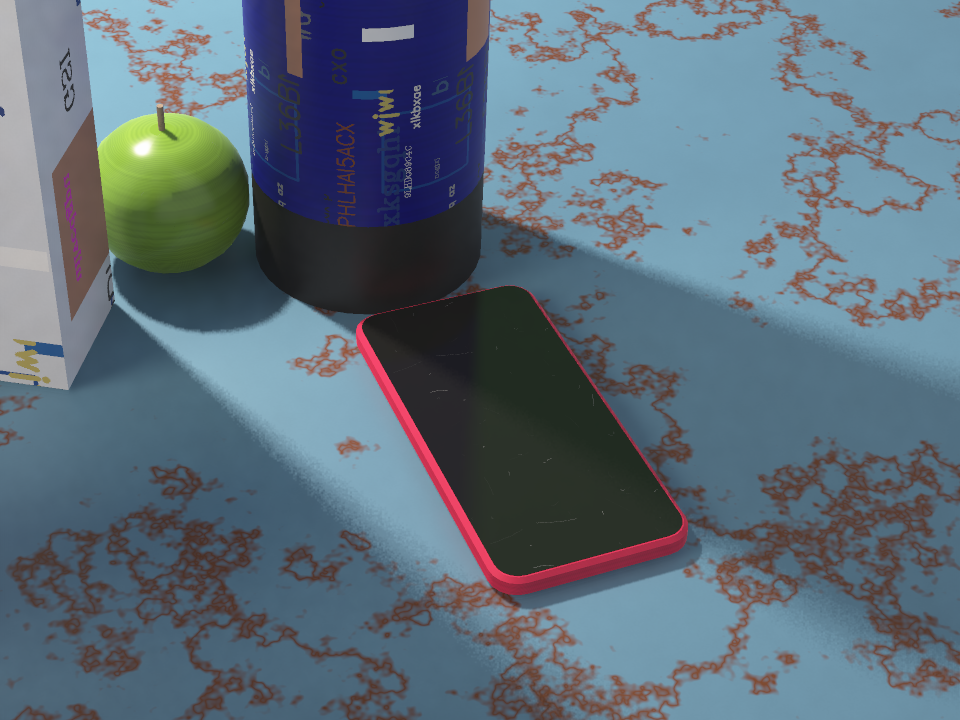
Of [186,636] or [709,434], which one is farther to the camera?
[709,434]

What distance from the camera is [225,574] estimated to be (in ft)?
2.012

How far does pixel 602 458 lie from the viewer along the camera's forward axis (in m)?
0.649

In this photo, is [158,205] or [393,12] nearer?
[393,12]

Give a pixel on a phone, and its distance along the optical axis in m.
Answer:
[519, 440], 0.654 m

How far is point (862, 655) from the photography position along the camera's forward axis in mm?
595

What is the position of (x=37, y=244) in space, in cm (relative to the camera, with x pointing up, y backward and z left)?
(3.8, -63.9, 14.7)

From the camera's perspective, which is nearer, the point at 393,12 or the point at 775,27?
the point at 393,12

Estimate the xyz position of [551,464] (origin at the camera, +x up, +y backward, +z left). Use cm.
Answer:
(-3.5, -64.6, -2.4)

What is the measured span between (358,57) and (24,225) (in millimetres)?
124

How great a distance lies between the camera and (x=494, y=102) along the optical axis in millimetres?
836

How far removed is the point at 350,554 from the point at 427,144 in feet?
0.497

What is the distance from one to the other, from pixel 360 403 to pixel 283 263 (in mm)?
72

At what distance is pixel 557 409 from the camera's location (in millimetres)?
667

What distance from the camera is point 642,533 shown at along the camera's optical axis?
62.2 centimetres

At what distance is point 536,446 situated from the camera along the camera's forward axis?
0.652 m

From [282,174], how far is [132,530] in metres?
0.144

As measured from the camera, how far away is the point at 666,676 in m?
0.586
